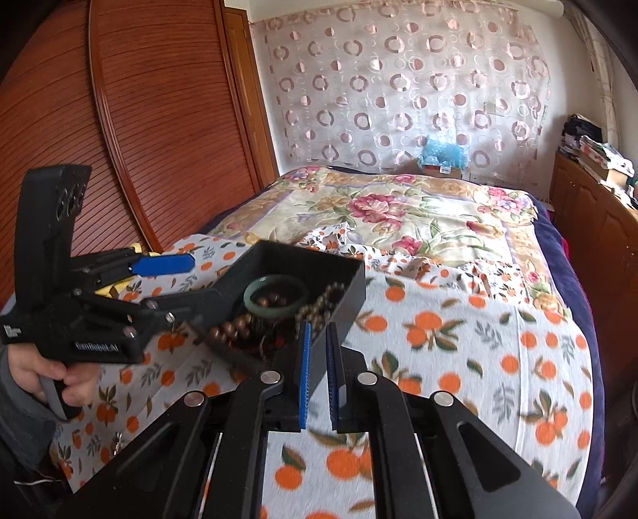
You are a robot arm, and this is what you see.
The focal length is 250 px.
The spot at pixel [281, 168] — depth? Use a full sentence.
The depth of the spot at pixel [281, 168] is 225.9 centimetres.

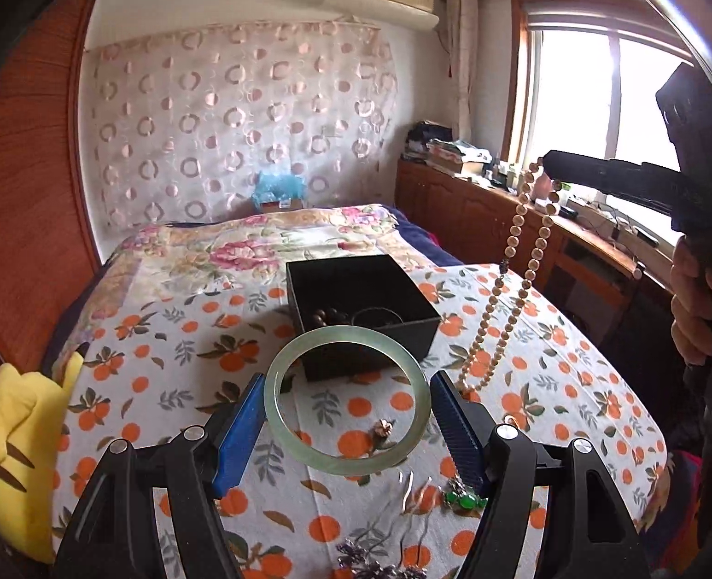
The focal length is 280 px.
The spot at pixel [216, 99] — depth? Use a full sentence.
The depth of the spot at pixel [216, 99] is 140.5 centimetres.

